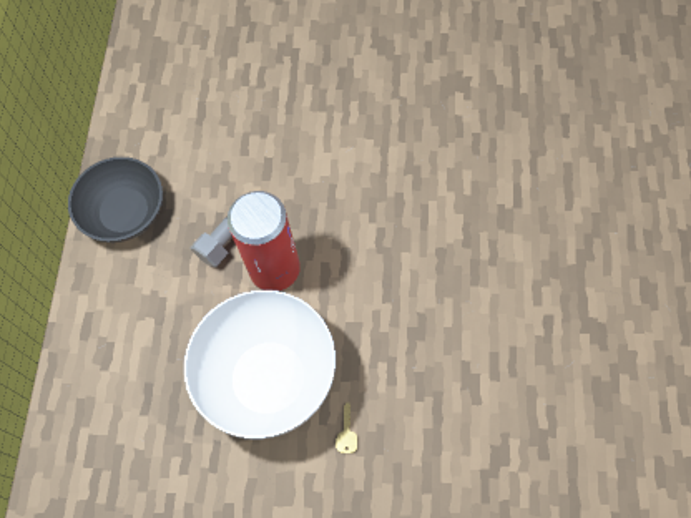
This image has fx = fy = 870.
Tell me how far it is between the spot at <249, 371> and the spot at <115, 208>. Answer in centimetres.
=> 23.5
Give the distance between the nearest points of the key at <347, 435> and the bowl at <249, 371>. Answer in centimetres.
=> 3.2
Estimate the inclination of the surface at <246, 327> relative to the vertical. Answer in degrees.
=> 40
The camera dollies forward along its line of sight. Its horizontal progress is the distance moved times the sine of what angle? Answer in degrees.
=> 22
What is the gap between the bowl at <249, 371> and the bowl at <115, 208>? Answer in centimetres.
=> 12.9
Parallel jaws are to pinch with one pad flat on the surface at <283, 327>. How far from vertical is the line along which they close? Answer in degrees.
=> 48
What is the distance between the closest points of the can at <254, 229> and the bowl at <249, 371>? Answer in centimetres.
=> 1.9
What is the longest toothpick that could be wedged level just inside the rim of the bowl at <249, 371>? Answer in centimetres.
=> 13.5
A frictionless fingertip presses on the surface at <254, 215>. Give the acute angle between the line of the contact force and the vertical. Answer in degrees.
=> 0
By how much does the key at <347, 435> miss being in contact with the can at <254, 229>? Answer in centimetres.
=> 13.3
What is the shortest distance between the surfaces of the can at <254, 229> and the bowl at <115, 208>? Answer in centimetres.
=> 10.2
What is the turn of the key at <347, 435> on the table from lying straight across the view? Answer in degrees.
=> 88
